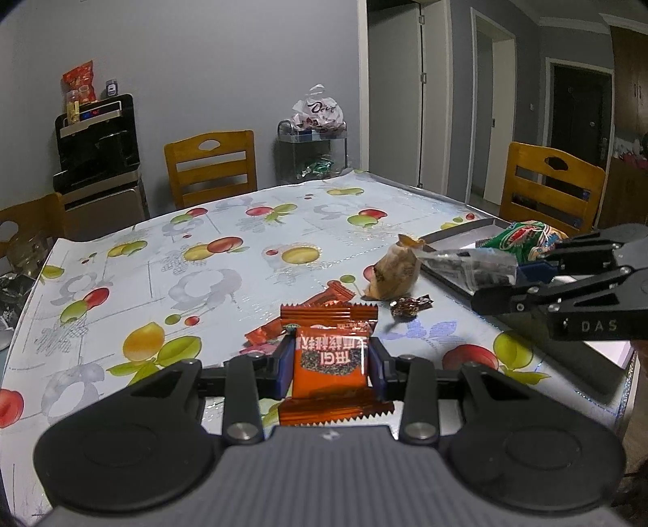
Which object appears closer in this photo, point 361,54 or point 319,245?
point 319,245

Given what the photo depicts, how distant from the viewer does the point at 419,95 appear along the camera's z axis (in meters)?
2.179

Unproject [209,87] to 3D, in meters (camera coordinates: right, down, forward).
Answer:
(-0.586, -0.895, 1.188)

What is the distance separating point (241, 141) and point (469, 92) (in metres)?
2.072

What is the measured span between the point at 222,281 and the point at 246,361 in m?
0.300

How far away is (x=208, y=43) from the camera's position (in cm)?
107.1

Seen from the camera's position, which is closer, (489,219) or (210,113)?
(489,219)

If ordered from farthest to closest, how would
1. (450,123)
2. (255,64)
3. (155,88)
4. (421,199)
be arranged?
1. (450,123)
2. (255,64)
3. (155,88)
4. (421,199)

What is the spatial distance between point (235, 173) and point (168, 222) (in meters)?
0.810

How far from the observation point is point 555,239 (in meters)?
0.294

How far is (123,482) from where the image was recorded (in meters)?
0.036

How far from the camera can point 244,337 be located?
28.3 centimetres

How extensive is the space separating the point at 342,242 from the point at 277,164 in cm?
126.3

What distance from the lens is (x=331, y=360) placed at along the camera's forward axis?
0.137 m

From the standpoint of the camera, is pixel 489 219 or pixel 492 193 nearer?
pixel 489 219

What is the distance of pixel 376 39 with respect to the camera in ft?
7.184

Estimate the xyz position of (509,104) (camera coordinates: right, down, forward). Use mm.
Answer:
(1993, -1844, 2533)

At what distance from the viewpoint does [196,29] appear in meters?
1.004

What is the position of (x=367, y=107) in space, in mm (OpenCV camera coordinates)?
(236, -1035, 1707)

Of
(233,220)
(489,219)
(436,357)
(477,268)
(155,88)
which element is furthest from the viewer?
(155,88)

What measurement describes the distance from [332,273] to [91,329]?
0.322 meters

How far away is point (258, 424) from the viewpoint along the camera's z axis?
0.063 meters

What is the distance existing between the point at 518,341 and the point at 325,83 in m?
1.699
